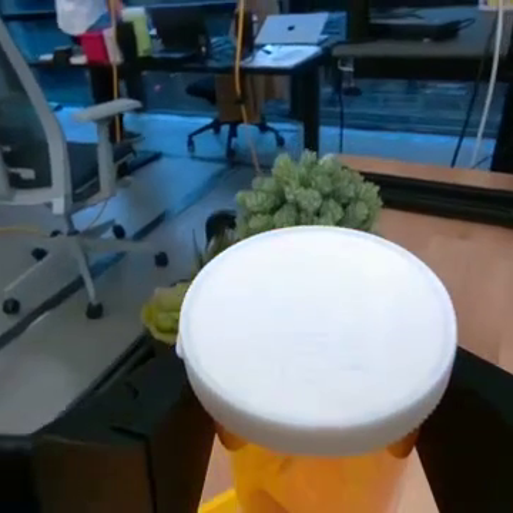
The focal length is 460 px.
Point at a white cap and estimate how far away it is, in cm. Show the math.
Position in the image: (319, 342)
Endpoints: (180, 341), (455, 341)
Span in the image = 455 - 180 = 275 px
Physical span ≈ 4.1 cm
Depth = focal length * physical span / span in the image = 460 * 4.1 / 275 = 6.9 cm
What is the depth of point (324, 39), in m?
2.09
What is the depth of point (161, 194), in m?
2.77
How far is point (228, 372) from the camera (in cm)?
6.4
